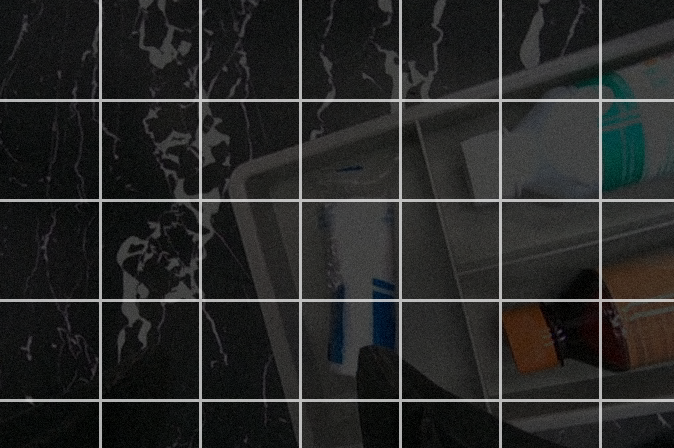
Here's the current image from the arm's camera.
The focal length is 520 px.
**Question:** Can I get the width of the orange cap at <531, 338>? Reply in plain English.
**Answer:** The estimated width of the orange cap at <531, 338> is 1.6 cm.

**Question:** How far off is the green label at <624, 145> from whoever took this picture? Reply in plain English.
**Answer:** The green label at <624, 145> lies at roughly 18.4 cm from the camera.

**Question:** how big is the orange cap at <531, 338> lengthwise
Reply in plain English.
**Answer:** The physical length of the orange cap at <531, 338> comes to roughly 2.6 cm.

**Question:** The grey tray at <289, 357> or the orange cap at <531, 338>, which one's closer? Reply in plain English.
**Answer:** Of the orange cap at <531, 338> and the grey tray at <289, 357>, the one in front from the camera's view is the orange cap.

